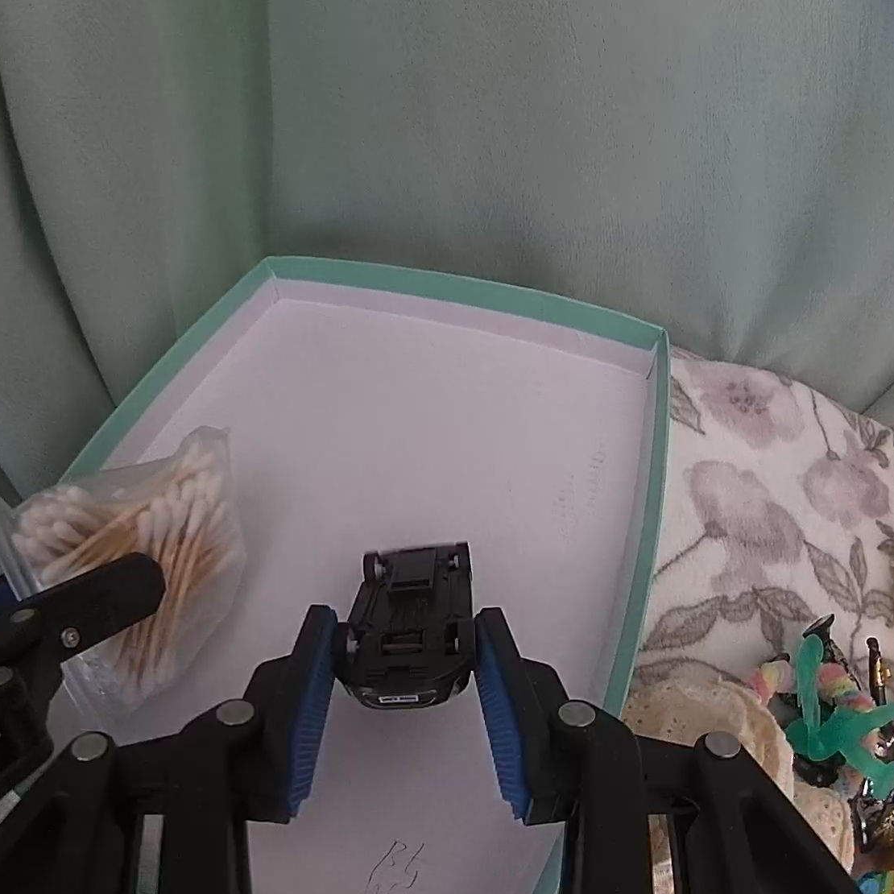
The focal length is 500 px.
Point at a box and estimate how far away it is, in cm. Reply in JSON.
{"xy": [471, 298], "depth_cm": 25.1}
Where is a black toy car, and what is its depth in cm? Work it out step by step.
Location: (415, 592)
Endpoints: (341, 630), (473, 624)
Span in the image = √((473 − 341)² + (630 − 624)²) = 132 px
Real span ≈ 3.2 cm
Depth = focal length × real span / span in the image = 500 × 3.2 / 132 = 12.1 cm
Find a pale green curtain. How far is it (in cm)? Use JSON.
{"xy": [471, 84], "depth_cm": 16.8}
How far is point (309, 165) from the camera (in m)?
0.235
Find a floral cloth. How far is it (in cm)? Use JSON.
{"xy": [793, 487], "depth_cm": 18.6}
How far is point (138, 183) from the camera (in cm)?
17.1
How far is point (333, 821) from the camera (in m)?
0.133
